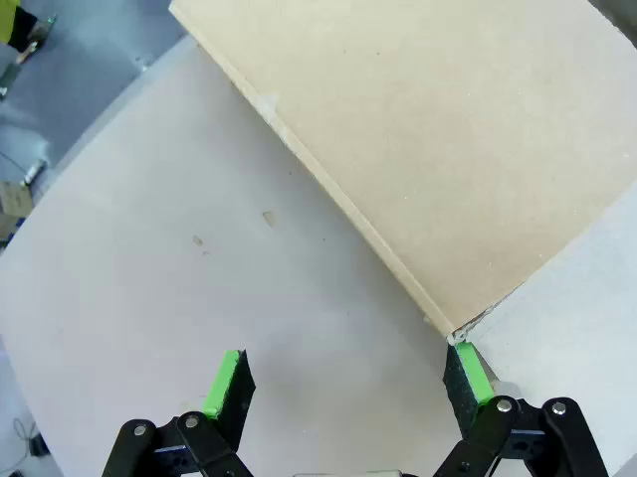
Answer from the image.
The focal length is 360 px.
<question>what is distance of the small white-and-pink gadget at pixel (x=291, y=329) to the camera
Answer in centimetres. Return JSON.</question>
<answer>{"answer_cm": null}</answer>
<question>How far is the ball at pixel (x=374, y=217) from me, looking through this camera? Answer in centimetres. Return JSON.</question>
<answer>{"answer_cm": null}</answer>
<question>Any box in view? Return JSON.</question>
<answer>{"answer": true}</answer>
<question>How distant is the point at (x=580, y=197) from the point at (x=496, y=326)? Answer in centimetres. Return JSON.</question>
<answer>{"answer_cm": 12.2}</answer>
